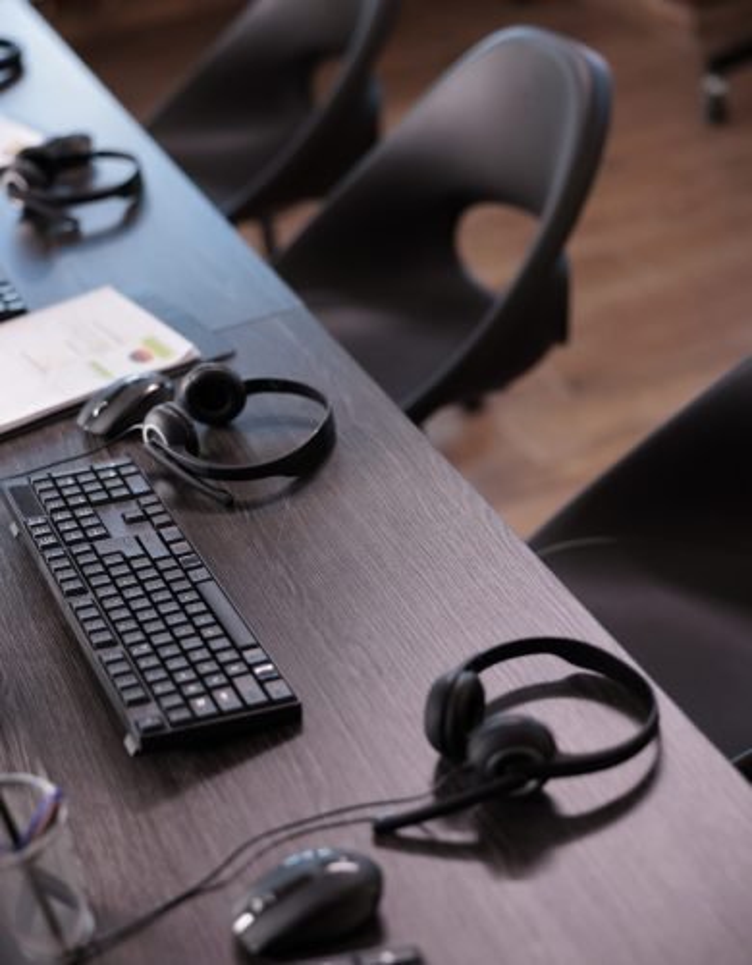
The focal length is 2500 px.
the black headset at (x=517, y=734) long side:
0.20 m.
the computer mouse at (x=307, y=902) physical width:
0.06 m.
the computer mouse at (x=307, y=902) observed depth:
1.52 m.
